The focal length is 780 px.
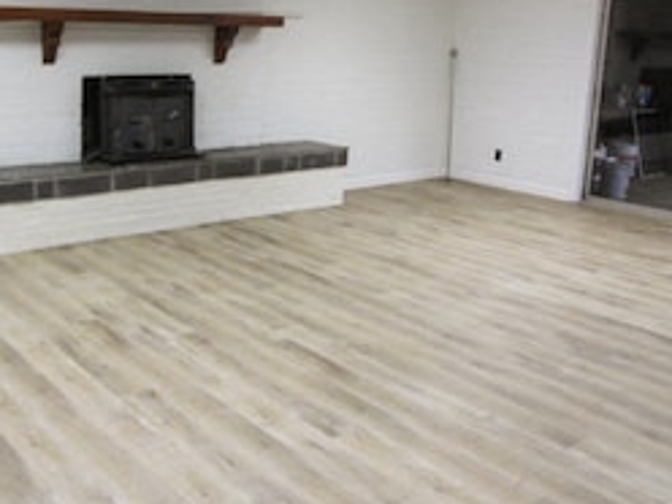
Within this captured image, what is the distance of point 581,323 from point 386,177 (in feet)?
12.8

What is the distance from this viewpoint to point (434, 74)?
27.4ft

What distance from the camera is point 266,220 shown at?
20.9ft

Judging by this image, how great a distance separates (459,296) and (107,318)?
2.08 m

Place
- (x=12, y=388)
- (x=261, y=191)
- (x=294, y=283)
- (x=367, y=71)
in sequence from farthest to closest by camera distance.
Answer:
(x=367, y=71) → (x=261, y=191) → (x=294, y=283) → (x=12, y=388)

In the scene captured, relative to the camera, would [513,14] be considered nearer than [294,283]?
No

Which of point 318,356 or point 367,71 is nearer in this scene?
point 318,356

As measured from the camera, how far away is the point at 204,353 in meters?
3.72

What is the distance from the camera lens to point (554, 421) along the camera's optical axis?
11.2 ft

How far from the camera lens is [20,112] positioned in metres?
5.31

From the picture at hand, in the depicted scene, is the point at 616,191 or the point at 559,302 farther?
the point at 616,191

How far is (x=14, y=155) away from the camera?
5.36 m

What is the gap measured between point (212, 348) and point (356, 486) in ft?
4.09

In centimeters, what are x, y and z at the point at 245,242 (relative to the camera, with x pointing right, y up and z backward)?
(-69, 8, -568)

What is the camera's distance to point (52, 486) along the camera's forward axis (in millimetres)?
2585

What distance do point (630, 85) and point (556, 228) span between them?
7.07 feet

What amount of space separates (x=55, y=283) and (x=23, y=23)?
201cm

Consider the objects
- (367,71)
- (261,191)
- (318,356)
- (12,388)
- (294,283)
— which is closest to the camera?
(12,388)

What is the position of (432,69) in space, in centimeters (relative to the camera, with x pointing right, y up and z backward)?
(96, 195, -832)

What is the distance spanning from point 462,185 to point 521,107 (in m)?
0.98

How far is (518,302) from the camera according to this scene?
4823 mm

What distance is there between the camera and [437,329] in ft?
14.0

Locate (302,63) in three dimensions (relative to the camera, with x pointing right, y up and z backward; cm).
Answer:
(-34, 176, -713)
